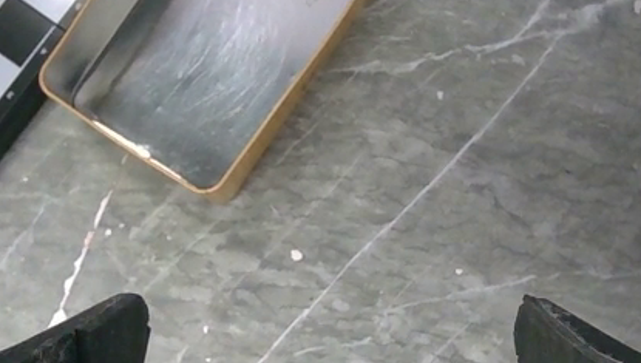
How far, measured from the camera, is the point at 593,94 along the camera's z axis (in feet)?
1.35

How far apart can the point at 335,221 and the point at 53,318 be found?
17.5cm

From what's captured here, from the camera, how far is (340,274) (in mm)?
397

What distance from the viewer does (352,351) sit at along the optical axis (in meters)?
0.39

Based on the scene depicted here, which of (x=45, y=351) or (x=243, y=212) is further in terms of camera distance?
(x=243, y=212)

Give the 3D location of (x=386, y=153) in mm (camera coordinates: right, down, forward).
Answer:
(40, -16, 407)

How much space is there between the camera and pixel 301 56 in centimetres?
41.1

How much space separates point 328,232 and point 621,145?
18.9 cm

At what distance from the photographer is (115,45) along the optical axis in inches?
15.98

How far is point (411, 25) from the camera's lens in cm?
41.8

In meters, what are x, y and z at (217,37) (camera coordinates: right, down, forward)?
(-0.062, -0.086, 0.415)

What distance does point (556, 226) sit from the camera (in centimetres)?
40.0

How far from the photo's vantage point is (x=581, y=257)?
0.40m

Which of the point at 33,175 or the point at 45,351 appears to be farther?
the point at 33,175

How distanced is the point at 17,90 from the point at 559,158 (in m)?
0.32

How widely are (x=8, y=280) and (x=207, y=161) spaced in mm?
135

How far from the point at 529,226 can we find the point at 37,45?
0.31m

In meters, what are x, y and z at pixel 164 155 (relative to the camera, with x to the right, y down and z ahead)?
(-0.092, -0.015, 0.405)

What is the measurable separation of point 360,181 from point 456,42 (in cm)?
10.5

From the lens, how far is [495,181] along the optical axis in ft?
1.32
